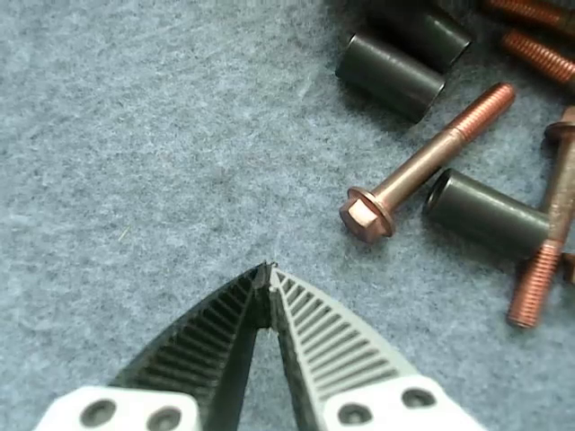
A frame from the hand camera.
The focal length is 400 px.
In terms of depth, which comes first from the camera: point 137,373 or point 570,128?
point 137,373

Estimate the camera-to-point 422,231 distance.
5.5 inches

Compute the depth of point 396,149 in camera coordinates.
5.7 inches

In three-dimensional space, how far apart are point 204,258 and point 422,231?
3.0 inches

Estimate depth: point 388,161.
5.7 inches

